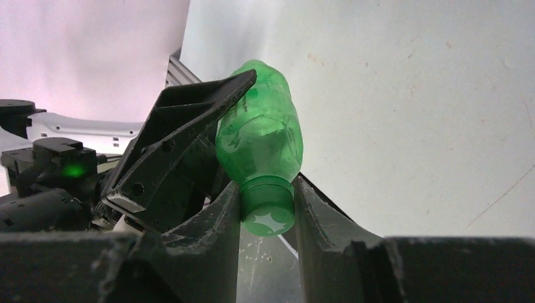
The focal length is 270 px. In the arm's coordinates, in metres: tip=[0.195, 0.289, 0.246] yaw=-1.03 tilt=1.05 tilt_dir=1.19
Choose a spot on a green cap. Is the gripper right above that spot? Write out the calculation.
Green cap: at (266, 201)
Spot straight below the gripper: (421, 148)
Error right in the picture ≈ 0.016 m (as if seen from straight overhead; perspective puts the point's pixel left of the landing spot)
Error up in the picture ≈ -0.003 m
Picture right, in the arm's axes = (cos(yaw), sin(yaw)) = (cos(-1.03), sin(-1.03)) = (0.515, -0.857)
Picture up, in the arm's axes = (-sin(yaw), cos(yaw)) = (0.857, 0.515)
Move = error right × picture right + error up × picture up = 0.016 × (0.515, -0.857) + (-0.003) × (0.857, 0.515) = (0.006, -0.015) m
Goal = tip + move = (0.195, 0.289) + (0.006, -0.015) = (0.201, 0.274) m
Length of the move = √(0.006² + (-0.015)²) = 0.016 m
Lined up (within 0.02 m)? 0.016 < 0.02, so yes
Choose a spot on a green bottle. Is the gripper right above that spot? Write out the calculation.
Green bottle: at (258, 140)
Spot straight below the gripper: (421, 148)
Error right in the picture ≈ -0.014 m
Error up in the picture ≈ 0.024 m
Picture right, in the arm's axes = (cos(yaw), sin(yaw)) = (cos(-1.03), sin(-1.03)) = (0.515, -0.857)
Picture up, in the arm's axes = (-sin(yaw), cos(yaw)) = (0.857, 0.515)
Move = error right × picture right + error up × picture up = -0.014 × (0.515, -0.857) + 0.024 × (0.857, 0.515) = (0.013, 0.024) m
Goal = tip + move = (0.195, 0.289) + (0.013, 0.024) = (0.208, 0.313) m
Length of the move = √(0.013² + 0.024²) = 0.027 m
Lined up (within 0.02 m)? 0.027 ≥ 0.02, so no
